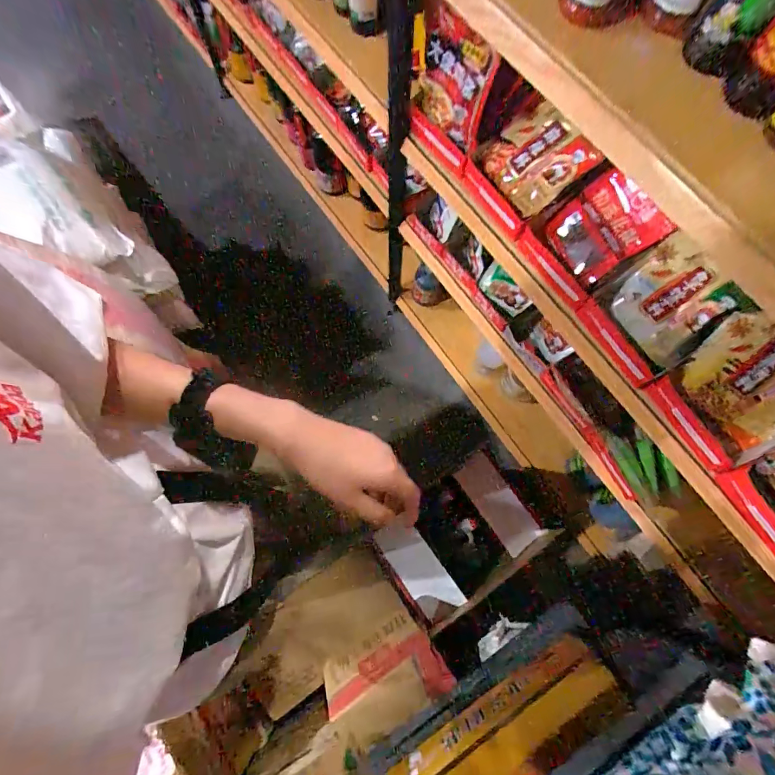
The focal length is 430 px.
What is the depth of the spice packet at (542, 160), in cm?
69.5
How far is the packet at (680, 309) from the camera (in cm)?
63.9
